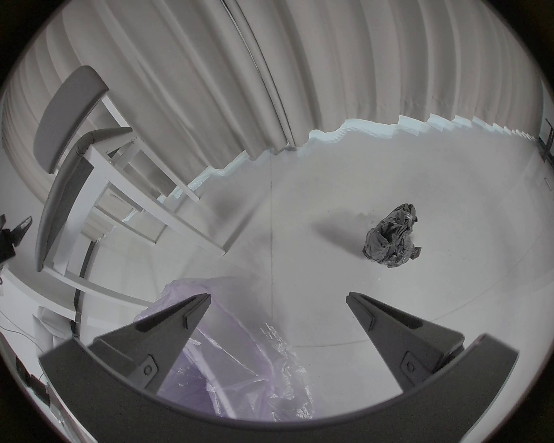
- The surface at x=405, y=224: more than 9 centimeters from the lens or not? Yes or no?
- Yes.
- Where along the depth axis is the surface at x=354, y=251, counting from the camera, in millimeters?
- Roughly 318 millimeters.
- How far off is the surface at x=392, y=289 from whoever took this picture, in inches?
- Roughly 9.6 inches.
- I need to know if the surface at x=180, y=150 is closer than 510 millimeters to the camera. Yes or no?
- No.
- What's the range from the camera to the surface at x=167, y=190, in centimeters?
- Roughly 77.5 centimeters.
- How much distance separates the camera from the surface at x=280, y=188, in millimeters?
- Roughly 508 millimeters.
